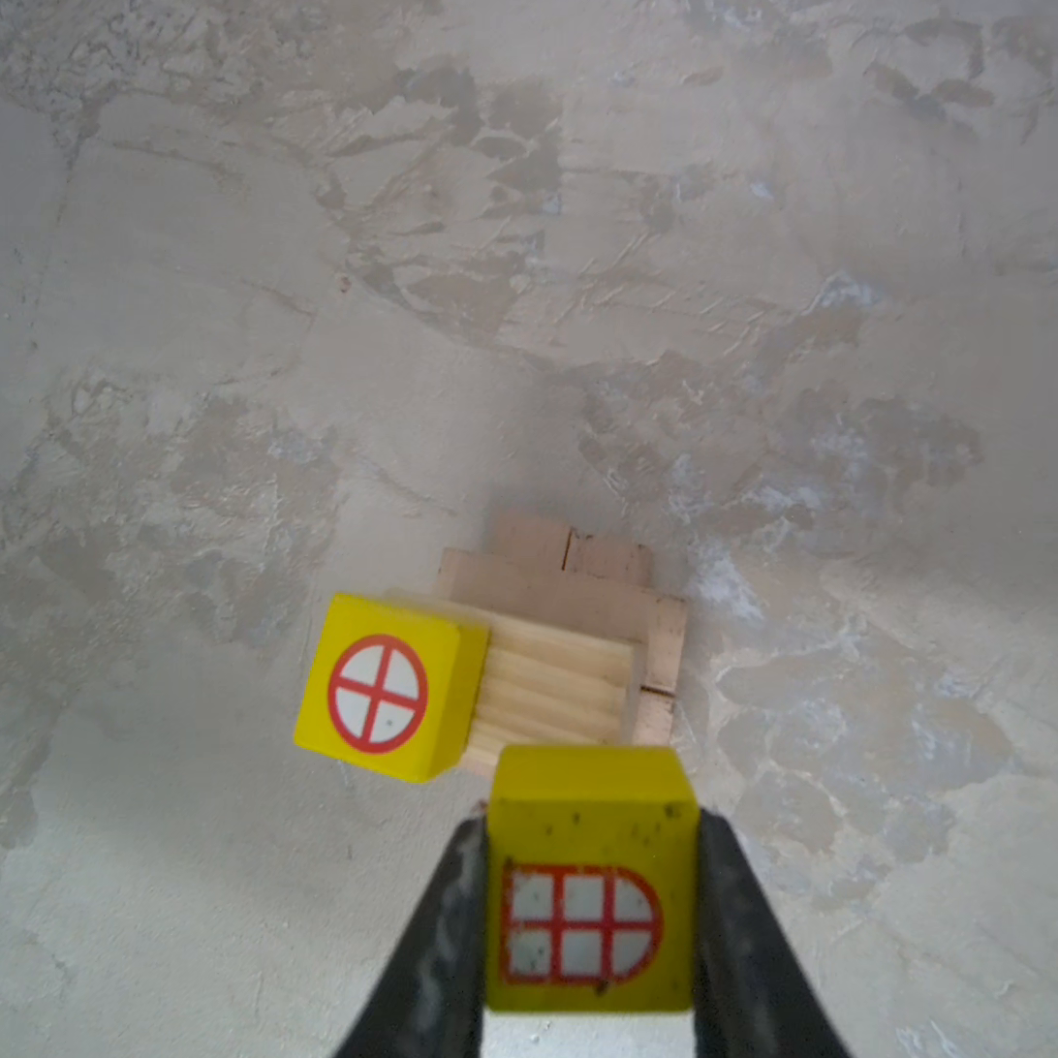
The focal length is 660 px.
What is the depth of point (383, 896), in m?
0.211
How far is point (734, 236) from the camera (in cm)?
23.1
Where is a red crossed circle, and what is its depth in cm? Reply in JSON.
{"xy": [369, 691], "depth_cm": 12.8}
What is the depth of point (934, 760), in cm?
19.2
